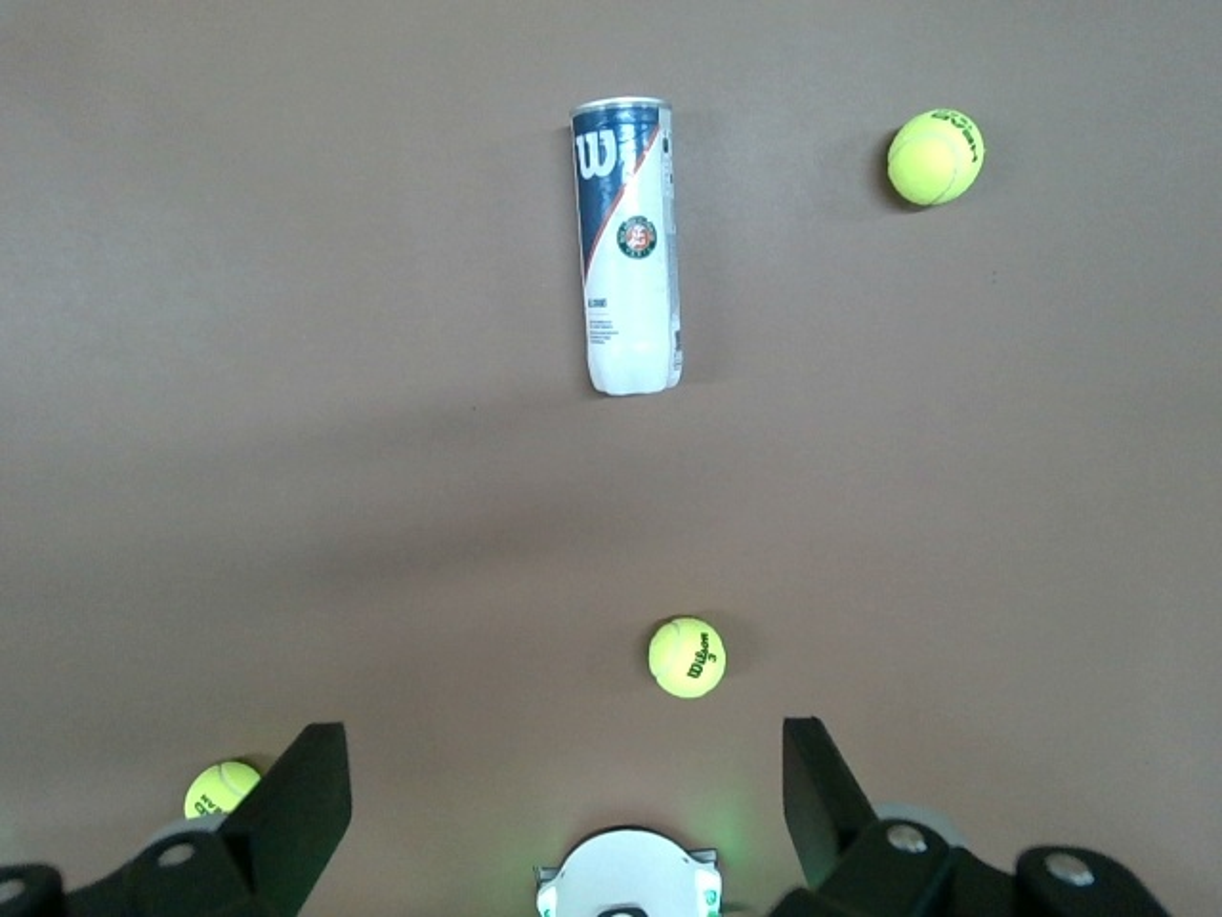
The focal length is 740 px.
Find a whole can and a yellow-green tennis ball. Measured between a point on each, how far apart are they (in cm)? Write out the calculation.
Whole can: pixel (621, 134), depth: about 51.8 cm
Yellow-green tennis ball: pixel (936, 157), depth: about 53.5 cm
Difference across the image: about 23.0 cm
Depth difference = 53.5 - 51.8 = 1.7 cm
Distance = sqrt(difference across the image^2 + depth difference^2) = sqrt(23.0^2 + 1.7^2) = 23.1 cm
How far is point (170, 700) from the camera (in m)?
0.710
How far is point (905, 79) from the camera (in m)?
0.574
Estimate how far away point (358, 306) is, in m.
0.617
